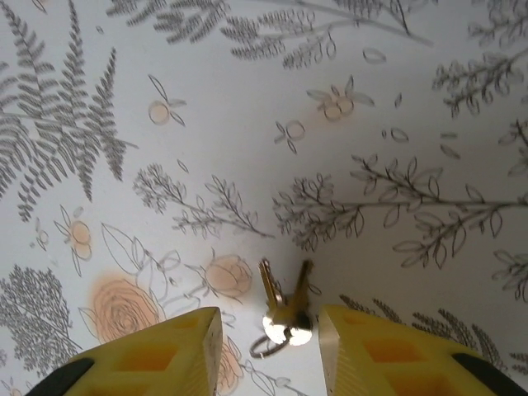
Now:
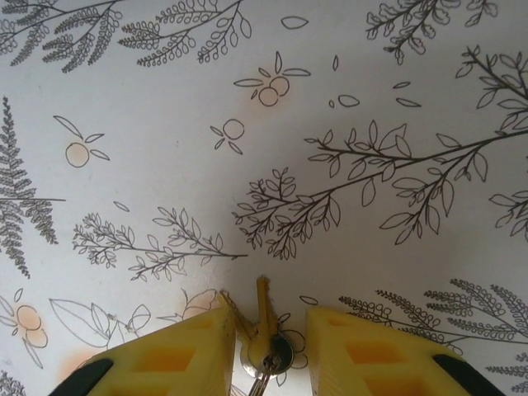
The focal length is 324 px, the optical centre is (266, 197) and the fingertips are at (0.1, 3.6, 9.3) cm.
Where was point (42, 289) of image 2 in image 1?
[98, 213]
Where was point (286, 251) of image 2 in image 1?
[308, 244]
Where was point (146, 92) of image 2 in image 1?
[231, 78]
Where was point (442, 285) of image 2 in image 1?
[430, 311]
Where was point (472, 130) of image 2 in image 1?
[497, 191]
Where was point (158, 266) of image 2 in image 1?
[198, 223]
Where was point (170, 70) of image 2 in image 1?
[256, 66]
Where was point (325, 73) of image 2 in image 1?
[386, 106]
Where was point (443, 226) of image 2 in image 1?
[447, 264]
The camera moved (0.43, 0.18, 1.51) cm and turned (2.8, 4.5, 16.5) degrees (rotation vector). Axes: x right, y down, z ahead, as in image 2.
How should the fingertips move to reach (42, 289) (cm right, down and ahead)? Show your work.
In image 1: (98, 213)
Lens distortion: small
Without the rotation = (98, 213) rotated by (-2.8, -4.5, -16.5) degrees = (78, 283)
Shift in x = 78 − 42 = 36 px
Pixels from centre = 78 − 266 = -188 px
Depth = (focal length × move right − pixels from centre × move ahead) ÷ shift = (324 × 0.43 − (-188) × 1.51) ÷ 36 = (139.32 − (-283.88)) ÷ 36 = 423.2 ÷ 36 = 11.8 cm
Right of the camera ≈ -8.3 cm
Down from the camera ≈ 3.4 cm
From the fingertips = (right, down, depth) − fingertips = (-8.3, 3.4, 11.8) − (0.1, 3.6, 9.3) = (-8.4, -0.2, 2.5) cm
Between the fingers? no
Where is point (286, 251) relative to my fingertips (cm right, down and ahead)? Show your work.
In image 1: (308, 244)
Lens distortion: small
Without the rotation = (308, 244) rotated by (-2.8, -4.5, -16.5) degrees = (297, 249)
Shift in x = 297 − 286 = 11 px
Pixels from centre = 297 − 266 = 31 px
Depth = (focal length × move right − pixels from centre × move ahead) ÷ shift = (324 × 0.43 − 31 × 1.51) ÷ 11 = (139.32 − 46.81) ÷ 11 = 92.51 ÷ 11 = 8.4 cm
Right of the camera = (x − centre x) × depth ÷ focal length = (286 − 266) × 8.4 ÷ 324 = 0.5 cm
Down from the camera = (y − centre y) × depth ÷ focal length = (251 − 197) × 8.4 ÷ 324 = 1.4 cm
From the fingertips = (right, down, depth) − fingertips = (0.5, 1.4, 8.4) − (0.1, 3.6, 9.3) = (0.4, -2.2, -0.9) cm
Between the fingers? no
